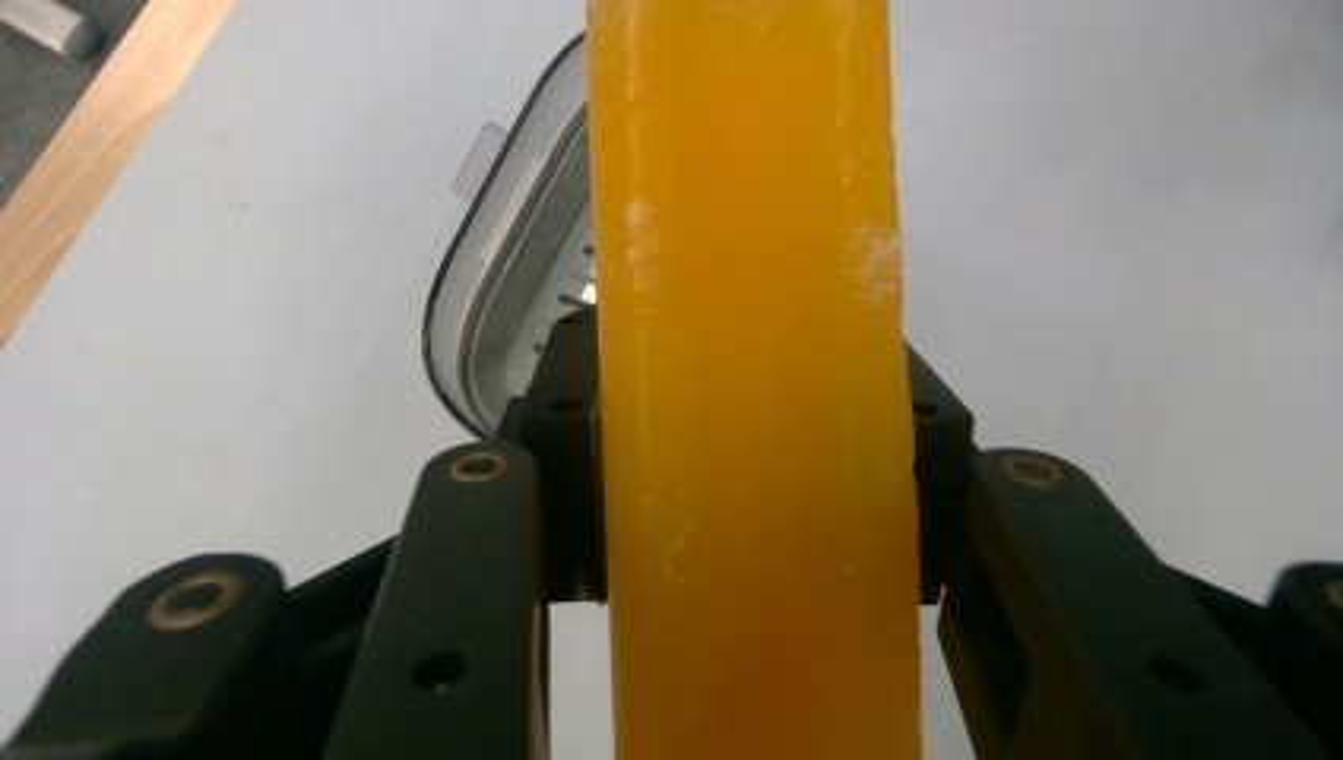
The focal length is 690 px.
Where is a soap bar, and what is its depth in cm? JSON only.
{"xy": [758, 425], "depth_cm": 7.4}
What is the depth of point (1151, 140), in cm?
21.7
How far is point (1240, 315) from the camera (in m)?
0.204
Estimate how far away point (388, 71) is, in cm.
25.9
